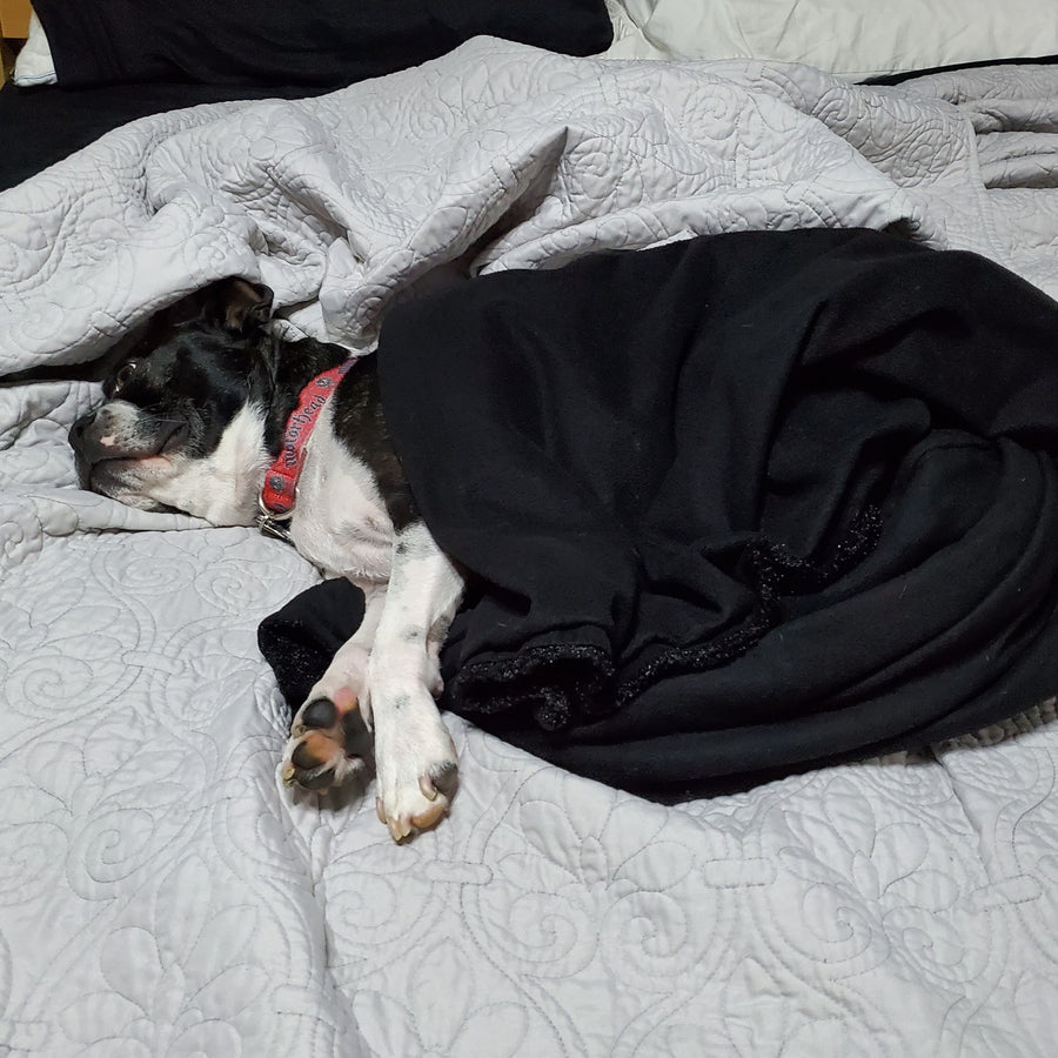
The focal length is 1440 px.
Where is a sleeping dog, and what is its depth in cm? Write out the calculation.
Location: (300, 490)
Edge pixels: (173, 307), (450, 796)
Size in pixels = √((450 − 173)² + (796 − 307)²) = 562 px
Real size ≈ 40.0 cm
Distance from the camera = focal length × real size / size in pixels = 1440 × 40.0 / 562 = 102.5 cm
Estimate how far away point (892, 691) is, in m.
0.842
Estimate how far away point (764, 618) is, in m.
0.843
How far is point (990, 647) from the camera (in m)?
0.847
